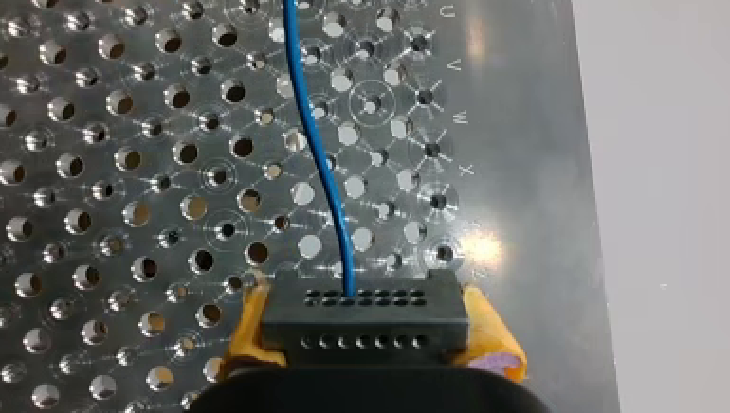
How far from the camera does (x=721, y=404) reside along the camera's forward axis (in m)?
0.234

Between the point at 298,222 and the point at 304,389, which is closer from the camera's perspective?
the point at 304,389

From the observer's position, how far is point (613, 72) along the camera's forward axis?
0.229 metres

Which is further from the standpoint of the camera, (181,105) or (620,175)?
(620,175)

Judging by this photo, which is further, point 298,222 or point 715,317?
point 715,317

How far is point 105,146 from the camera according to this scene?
20.3cm

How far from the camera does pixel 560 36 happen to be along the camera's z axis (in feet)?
0.735

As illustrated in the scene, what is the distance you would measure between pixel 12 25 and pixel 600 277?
0.770 feet

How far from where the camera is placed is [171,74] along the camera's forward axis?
207 millimetres

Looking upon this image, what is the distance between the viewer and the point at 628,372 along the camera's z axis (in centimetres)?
22.7

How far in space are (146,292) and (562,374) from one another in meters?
0.160

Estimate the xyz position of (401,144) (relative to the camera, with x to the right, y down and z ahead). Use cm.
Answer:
(1.4, -2.3, 21.6)

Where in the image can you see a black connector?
[365, 313]

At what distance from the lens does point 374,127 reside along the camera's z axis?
215mm

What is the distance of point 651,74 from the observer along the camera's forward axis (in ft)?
0.759

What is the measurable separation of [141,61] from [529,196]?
15.2 cm

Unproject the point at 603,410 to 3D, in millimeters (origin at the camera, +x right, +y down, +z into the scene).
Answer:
(93, 80, 222)
